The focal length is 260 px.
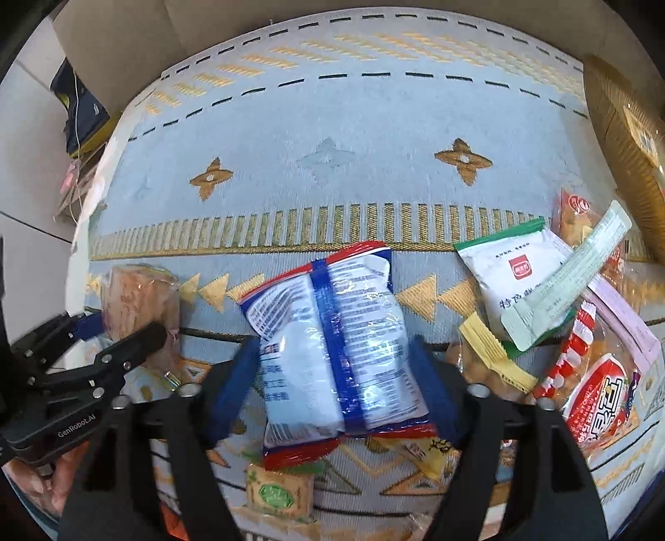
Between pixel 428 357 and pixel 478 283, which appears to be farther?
pixel 478 283

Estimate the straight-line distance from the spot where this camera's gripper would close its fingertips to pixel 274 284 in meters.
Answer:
0.045

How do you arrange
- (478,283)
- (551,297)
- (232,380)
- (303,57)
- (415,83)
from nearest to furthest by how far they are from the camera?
1. (232,380)
2. (551,297)
3. (478,283)
4. (415,83)
5. (303,57)

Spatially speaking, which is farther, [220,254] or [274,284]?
[220,254]

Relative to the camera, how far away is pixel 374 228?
0.500 ft

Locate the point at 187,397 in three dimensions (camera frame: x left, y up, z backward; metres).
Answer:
(0.047, -0.039, -0.066)

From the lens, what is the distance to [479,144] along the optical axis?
149 millimetres

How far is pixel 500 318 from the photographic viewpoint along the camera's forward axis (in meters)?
0.115

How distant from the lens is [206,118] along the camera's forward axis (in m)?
0.205

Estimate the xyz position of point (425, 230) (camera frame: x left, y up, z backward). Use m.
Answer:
(-0.056, 0.027, -0.147)

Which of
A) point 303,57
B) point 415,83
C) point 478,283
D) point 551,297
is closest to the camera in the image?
point 551,297

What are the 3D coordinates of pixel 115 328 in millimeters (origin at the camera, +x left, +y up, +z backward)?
(161, -39, -137)

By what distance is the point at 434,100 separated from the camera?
16.1 centimetres

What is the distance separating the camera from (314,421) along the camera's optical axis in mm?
105

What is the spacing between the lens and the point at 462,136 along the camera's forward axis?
152mm

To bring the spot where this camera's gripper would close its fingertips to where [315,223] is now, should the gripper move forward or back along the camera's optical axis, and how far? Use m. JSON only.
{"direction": "forward", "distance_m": 0.032}

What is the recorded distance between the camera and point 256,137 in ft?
0.607

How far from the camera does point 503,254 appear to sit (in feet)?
0.399

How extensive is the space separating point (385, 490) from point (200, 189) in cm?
26.6

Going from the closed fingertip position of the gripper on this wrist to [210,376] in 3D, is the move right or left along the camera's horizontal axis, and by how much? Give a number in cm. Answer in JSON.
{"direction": "left", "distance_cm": 4.6}

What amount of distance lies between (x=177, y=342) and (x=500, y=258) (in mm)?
216

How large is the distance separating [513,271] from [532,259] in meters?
0.016

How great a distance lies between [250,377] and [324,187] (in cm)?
12.4

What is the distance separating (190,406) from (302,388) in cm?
5.7

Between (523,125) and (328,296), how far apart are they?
0.213 meters

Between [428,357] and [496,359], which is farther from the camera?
[496,359]

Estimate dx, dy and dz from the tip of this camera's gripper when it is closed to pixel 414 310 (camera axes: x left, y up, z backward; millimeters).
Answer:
(-46, 16, -12)
